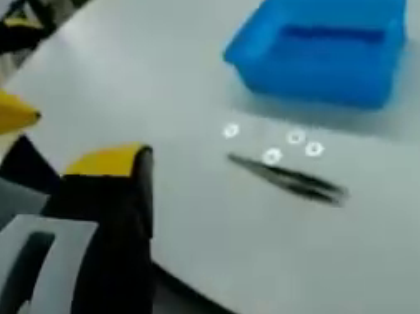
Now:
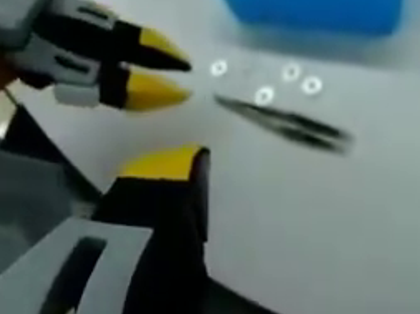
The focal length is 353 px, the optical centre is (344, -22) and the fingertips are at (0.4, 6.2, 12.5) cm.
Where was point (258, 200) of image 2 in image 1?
[266, 243]
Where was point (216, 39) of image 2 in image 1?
[228, 105]
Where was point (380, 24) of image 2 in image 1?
[373, 100]
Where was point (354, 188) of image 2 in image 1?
[350, 234]
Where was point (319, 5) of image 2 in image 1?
[323, 83]
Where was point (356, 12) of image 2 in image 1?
[351, 89]
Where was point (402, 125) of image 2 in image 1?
[392, 183]
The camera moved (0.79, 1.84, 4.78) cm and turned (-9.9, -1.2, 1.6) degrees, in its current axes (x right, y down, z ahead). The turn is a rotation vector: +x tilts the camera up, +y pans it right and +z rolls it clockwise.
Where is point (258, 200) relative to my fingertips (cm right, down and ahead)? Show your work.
Same point in image 1: (266, 243)
Lens distortion: too large to triangulate
Depth by eye ≈ 19.6 cm
Right of the camera ≈ -5.7 cm
Down from the camera ≈ 14.7 cm
Offset = (right, down, depth) − fingertips = (-5.7, 14.7, 19.6) − (0.4, 6.2, 12.5) = (-6.1, 8.5, 7.1) cm
Between the fingers? no
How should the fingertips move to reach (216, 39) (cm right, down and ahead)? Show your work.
Same point in image 1: (228, 105)
Lens distortion: too large to triangulate
Depth by eye ≈ 32.3 cm
Right of the camera ≈ -12.3 cm
Down from the camera ≈ 5.8 cm
Offset = (right, down, depth) − fingertips = (-12.3, 5.8, 32.3) − (0.4, 6.2, 12.5) = (-12.7, -0.4, 19.8) cm
Between the fingers? no
